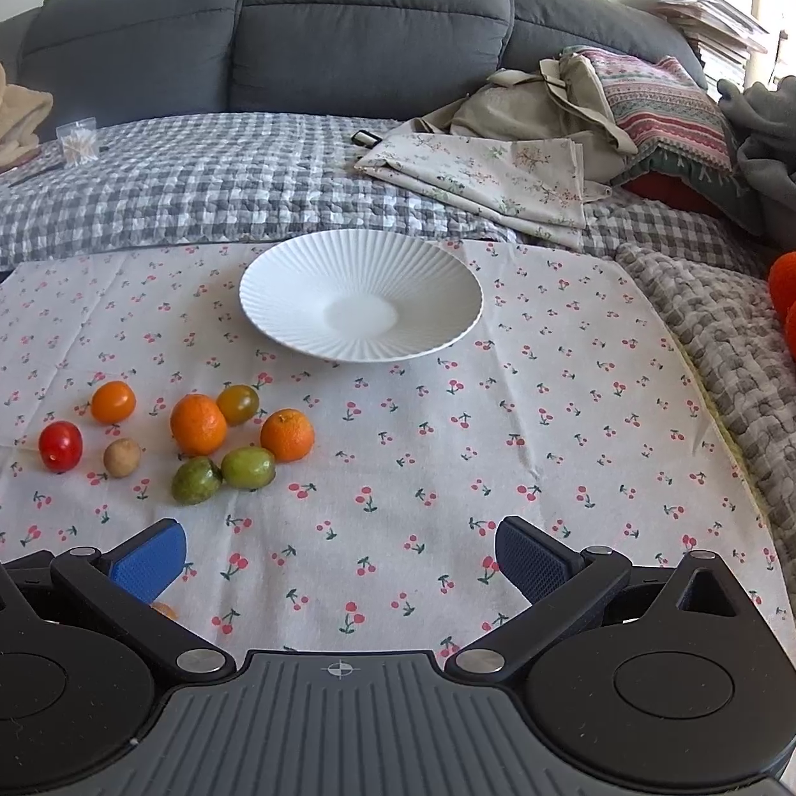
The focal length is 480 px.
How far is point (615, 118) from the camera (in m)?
0.568
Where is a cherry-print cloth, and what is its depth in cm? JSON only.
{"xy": [565, 417], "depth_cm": 35.9}
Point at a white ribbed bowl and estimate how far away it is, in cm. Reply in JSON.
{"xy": [353, 295], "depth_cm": 45.9}
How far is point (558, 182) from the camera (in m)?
0.564
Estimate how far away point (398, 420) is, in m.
0.354
